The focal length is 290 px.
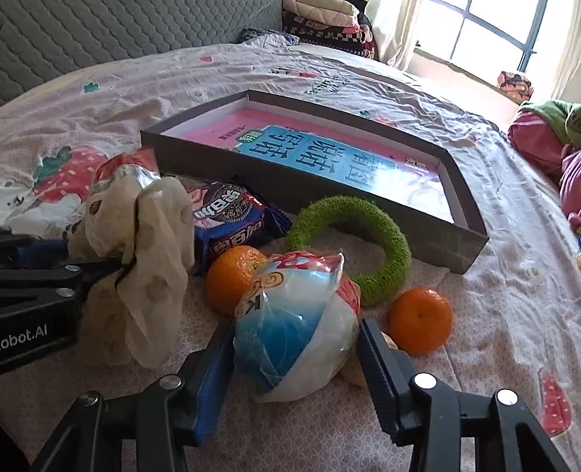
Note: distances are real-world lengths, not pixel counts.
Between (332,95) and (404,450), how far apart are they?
58.3 cm

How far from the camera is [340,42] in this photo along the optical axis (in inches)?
63.72

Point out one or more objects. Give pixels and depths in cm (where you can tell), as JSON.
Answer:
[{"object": "cookie packet", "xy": [236, 218], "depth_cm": 17.0}, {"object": "bed", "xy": [514, 261], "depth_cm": 24.0}, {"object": "shallow grey box", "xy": [302, 199]}, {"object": "green fuzzy ring", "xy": [349, 247]}]

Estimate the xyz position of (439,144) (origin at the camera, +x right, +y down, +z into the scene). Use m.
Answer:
(0.277, -0.175, 0.475)

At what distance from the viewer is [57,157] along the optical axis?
0.740 feet

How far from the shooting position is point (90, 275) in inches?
3.64

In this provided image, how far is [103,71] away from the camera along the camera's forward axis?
48.9 cm

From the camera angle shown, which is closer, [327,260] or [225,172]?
[327,260]

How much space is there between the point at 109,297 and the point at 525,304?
29.7cm

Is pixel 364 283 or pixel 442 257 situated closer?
pixel 364 283

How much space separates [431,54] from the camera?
86.24 inches

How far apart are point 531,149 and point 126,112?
1061 millimetres

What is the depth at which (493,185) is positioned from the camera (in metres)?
0.389

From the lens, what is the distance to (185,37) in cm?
85.5

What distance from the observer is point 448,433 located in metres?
0.048

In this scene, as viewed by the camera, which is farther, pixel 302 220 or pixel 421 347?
pixel 302 220

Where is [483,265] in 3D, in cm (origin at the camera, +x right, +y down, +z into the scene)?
(16.7, 2.4, 21.1)

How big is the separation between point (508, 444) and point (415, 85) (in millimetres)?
1405
